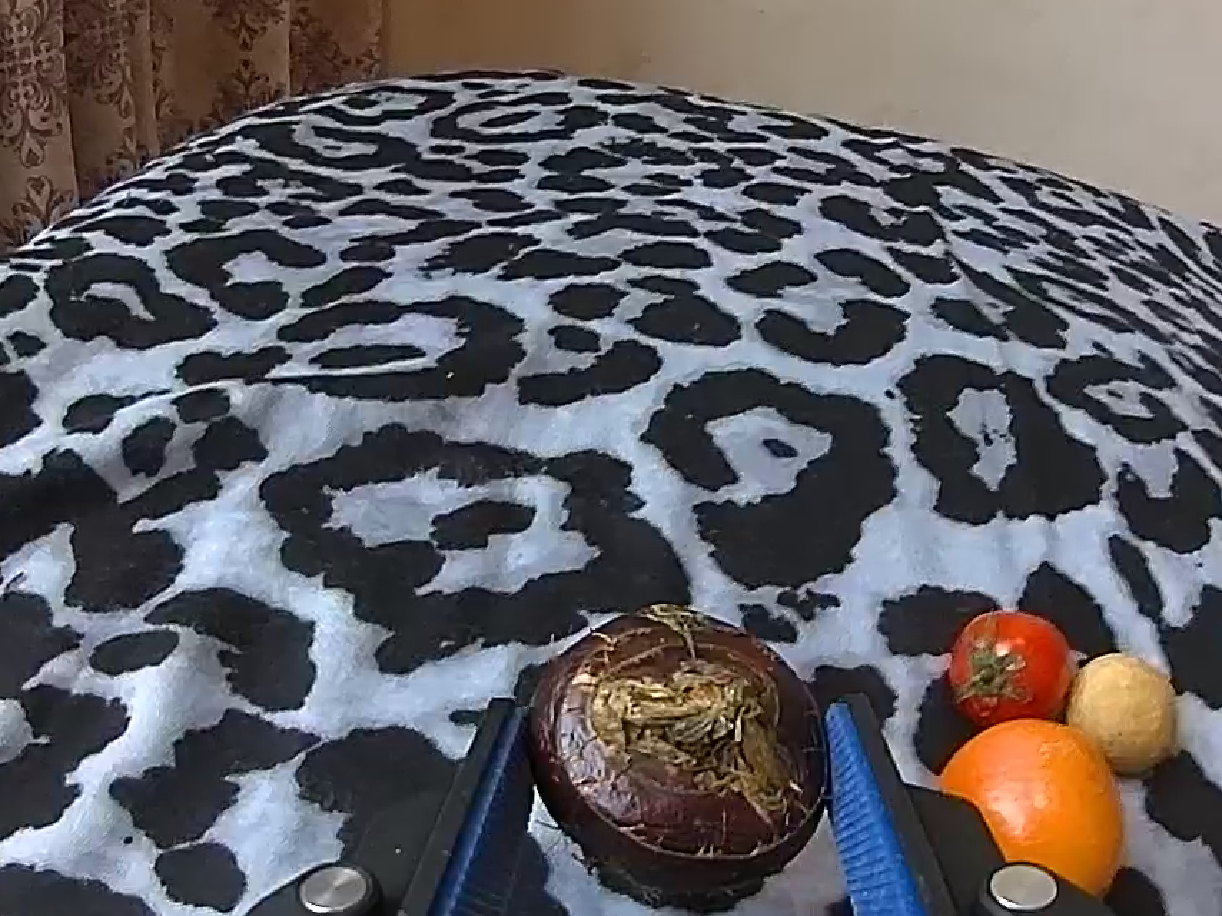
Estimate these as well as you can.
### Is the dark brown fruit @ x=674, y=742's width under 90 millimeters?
Yep.

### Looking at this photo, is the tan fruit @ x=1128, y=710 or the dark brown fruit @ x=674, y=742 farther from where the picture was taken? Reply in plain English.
Checking the tan fruit @ x=1128, y=710 against the dark brown fruit @ x=674, y=742, the farther from the camera turns out to be the tan fruit.

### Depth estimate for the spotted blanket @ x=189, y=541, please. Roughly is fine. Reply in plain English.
The distance from the camera to the spotted blanket @ x=189, y=541 is 18 centimeters.

